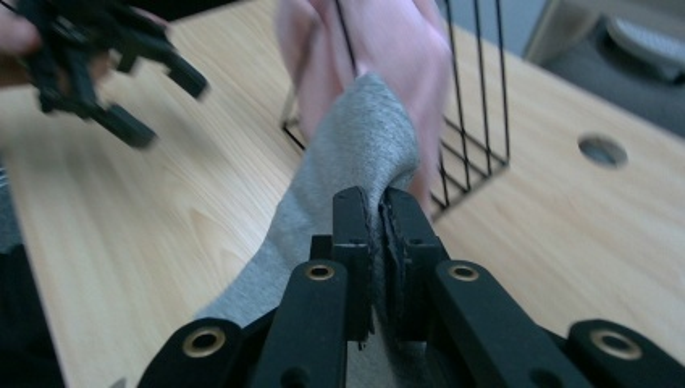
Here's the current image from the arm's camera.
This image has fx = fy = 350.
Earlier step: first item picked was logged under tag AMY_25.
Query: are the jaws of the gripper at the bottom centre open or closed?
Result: Closed on the grey fabric
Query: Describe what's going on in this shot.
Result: A black gripper is pinching a piece of grey fabric above a light wood-grain table. Behind it are some pink fabric and a black wire rack or basket, and a second black gripper shows at the upper left. There's a round hole in the tabletop on the right.
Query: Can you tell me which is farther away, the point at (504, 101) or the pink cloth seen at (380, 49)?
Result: point at (504, 101)
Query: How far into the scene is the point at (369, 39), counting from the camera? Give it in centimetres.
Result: 21.5
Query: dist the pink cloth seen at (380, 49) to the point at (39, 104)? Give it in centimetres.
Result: 23.4
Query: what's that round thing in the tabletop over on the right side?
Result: It's a round hole in the table, probably for cables.
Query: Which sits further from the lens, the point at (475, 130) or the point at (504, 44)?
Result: point at (504, 44)
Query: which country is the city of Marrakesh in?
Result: Marrakesh is in Morocco.
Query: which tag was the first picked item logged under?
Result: AMY_25
